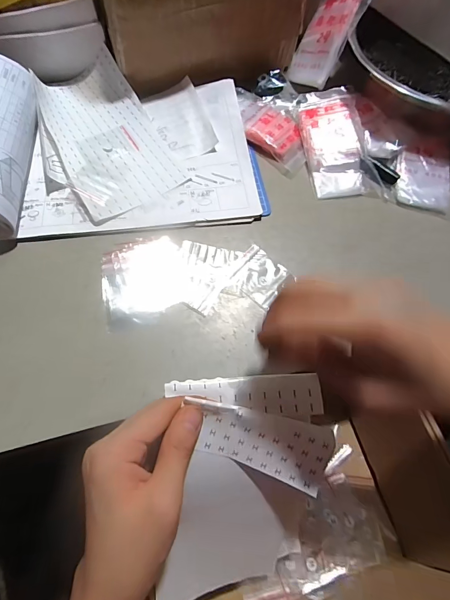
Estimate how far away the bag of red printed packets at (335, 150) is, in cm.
40.0
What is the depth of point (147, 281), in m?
0.32
